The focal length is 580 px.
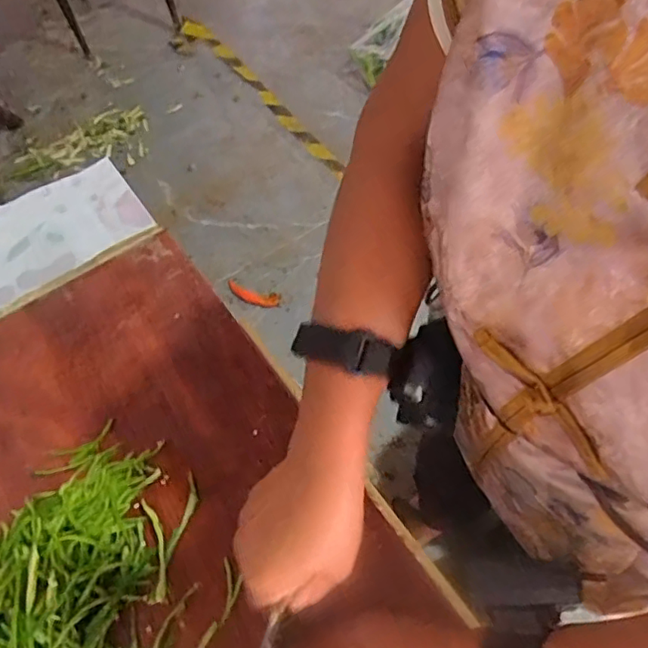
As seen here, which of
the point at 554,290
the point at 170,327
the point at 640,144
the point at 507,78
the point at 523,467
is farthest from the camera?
the point at 170,327

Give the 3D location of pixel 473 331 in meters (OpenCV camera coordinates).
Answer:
(0.072, 0.003, 0.278)

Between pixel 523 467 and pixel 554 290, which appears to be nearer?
pixel 554 290

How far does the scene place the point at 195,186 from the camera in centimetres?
168.6

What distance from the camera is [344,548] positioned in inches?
13.73

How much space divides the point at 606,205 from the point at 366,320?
0.496ft

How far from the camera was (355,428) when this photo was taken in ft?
1.138

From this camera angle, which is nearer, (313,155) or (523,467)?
(523,467)

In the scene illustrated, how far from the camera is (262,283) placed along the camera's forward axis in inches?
58.72

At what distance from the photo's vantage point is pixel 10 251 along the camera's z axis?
0.642m

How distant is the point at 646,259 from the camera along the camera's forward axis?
21.6cm

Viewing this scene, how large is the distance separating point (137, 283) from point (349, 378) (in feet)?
1.091

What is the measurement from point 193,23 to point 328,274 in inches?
87.61

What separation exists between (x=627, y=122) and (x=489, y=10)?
0.211ft

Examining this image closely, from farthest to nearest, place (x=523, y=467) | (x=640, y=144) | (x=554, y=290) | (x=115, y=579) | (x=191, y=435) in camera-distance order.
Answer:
(x=191, y=435) → (x=115, y=579) → (x=523, y=467) → (x=554, y=290) → (x=640, y=144)

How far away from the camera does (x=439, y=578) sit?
1.422 ft

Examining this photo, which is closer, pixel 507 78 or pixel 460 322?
pixel 507 78

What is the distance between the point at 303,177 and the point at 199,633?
1.460 metres

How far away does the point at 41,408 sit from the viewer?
52.3 centimetres

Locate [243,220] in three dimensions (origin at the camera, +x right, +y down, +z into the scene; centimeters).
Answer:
(-22.7, -29.3, 163.0)

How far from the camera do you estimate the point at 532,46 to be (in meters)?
0.215

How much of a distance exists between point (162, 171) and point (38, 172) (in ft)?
1.314

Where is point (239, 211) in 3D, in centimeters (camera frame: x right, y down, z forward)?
(-24.2, -32.0, 164.5)
